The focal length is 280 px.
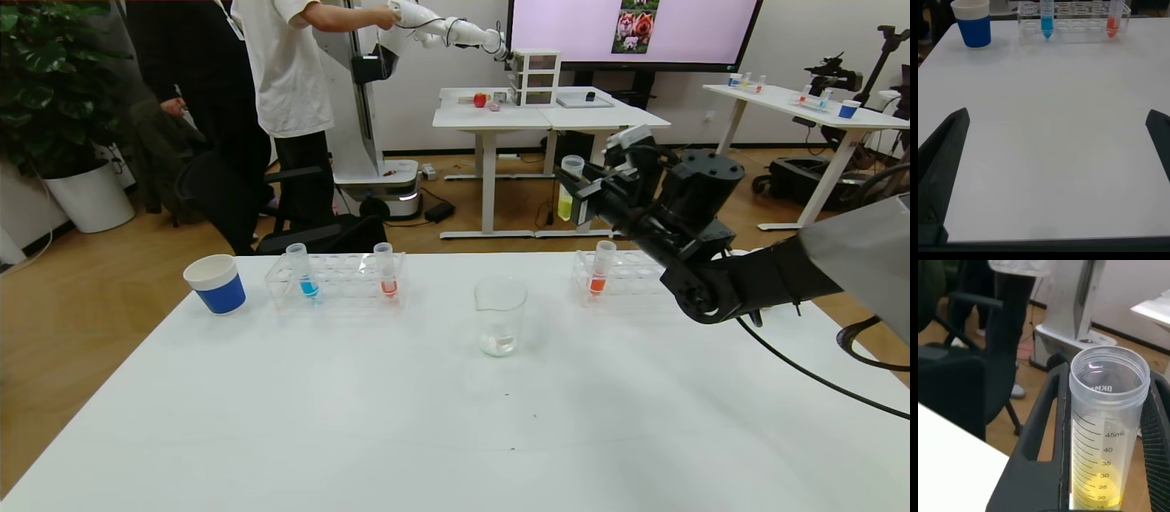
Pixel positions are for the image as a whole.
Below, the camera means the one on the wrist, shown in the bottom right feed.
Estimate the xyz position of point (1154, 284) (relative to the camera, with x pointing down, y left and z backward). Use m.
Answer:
(-1.032, -1.119, -2.749)

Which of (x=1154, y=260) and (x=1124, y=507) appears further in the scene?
(x=1154, y=260)

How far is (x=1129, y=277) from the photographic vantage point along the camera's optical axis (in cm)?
284.4

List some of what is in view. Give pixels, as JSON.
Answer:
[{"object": "yellow tube", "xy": [1105, 438]}]

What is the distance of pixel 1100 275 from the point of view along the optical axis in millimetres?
1885

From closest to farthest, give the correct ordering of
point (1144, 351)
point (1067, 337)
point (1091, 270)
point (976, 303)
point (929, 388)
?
point (929, 388)
point (976, 303)
point (1091, 270)
point (1067, 337)
point (1144, 351)

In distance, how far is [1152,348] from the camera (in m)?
3.038

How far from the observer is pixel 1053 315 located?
6.572ft

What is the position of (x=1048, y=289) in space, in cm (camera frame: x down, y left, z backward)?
(-114.8, -6.9, -340.9)

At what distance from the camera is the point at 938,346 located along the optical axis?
127.0 cm

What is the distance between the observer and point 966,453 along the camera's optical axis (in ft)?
1.346

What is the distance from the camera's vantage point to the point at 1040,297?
3.530 meters

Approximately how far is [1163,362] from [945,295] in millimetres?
2116

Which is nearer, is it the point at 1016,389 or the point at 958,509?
the point at 958,509

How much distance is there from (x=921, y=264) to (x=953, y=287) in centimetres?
28.4

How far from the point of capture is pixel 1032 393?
1859mm

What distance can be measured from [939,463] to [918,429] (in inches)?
3.08

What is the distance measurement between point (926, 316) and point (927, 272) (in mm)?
1425
